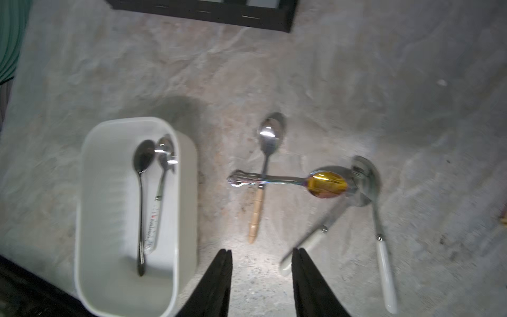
The spoon seen at 143,155 lies to the gripper's left.
Counting only the direction the gripper points, the spoon seen at 143,155 is ahead of the jaw tips by 19.7 cm.
